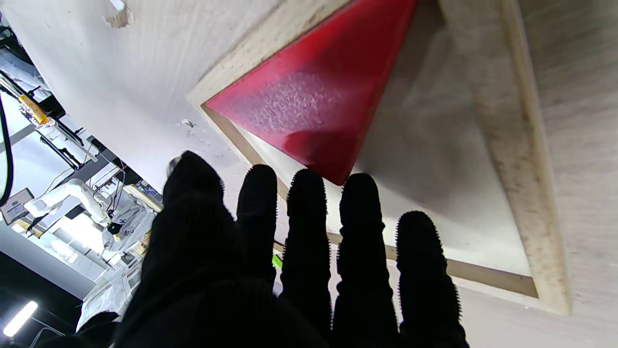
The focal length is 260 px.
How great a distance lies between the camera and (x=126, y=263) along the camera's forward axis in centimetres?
284.3

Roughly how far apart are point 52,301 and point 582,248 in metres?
5.544

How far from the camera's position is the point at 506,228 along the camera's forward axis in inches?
4.06

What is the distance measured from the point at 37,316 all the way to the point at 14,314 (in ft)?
0.826

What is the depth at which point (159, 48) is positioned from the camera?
0.530ft

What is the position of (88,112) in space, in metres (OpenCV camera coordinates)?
(-0.379, -0.120, 0.464)

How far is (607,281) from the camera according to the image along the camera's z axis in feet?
0.325

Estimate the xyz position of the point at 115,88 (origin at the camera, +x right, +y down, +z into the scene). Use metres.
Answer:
(-0.196, -0.096, 0.275)

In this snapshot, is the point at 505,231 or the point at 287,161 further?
the point at 287,161

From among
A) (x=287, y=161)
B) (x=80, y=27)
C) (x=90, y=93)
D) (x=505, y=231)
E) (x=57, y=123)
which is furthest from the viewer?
(x=57, y=123)

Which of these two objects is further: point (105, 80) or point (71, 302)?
point (71, 302)

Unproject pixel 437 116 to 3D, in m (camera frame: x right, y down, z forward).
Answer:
(0.044, -0.021, 0.086)

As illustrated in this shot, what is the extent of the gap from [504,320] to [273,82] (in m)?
0.201

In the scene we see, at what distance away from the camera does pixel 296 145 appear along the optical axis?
0.123 m

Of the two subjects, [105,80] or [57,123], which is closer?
[105,80]

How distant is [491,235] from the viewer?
112mm

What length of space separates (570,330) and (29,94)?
2.054 meters

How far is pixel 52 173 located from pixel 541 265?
3722 mm

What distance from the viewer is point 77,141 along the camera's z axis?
162.8cm

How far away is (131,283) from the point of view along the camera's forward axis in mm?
2210

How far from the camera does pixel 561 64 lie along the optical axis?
0.061 metres

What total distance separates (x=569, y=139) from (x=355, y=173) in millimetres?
81

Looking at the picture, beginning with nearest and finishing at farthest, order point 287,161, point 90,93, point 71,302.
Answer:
1. point 287,161
2. point 90,93
3. point 71,302
